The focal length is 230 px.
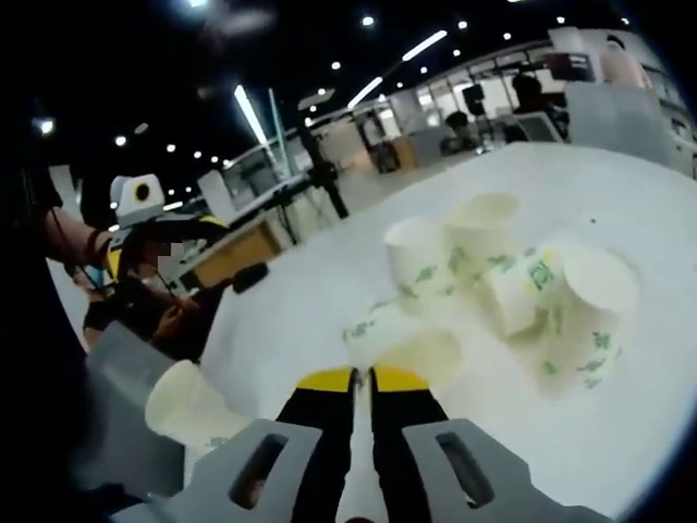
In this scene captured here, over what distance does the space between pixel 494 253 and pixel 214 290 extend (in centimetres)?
112.6

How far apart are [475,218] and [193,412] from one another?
0.268 m

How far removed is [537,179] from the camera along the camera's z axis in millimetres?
366

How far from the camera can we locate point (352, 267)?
0.357m

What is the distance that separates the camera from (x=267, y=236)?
1844mm

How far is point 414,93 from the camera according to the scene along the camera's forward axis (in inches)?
182.27

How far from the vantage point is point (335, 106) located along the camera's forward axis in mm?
4928

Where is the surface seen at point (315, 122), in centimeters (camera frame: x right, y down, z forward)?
(-114.9, -364.9, 503.5)

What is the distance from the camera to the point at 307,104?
14.968 feet

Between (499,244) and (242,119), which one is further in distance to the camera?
(242,119)

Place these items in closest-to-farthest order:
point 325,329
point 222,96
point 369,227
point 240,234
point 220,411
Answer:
point 220,411, point 325,329, point 369,227, point 240,234, point 222,96

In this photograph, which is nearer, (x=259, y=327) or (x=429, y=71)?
(x=259, y=327)

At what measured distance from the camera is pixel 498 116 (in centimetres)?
382.9

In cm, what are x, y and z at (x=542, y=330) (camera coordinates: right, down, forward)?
(12.9, 4.6, 12.1)

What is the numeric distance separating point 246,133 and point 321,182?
5443 millimetres

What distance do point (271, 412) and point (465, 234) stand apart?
23.6 centimetres

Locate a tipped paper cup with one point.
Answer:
(406, 342)

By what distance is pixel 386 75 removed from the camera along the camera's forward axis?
4.337 m
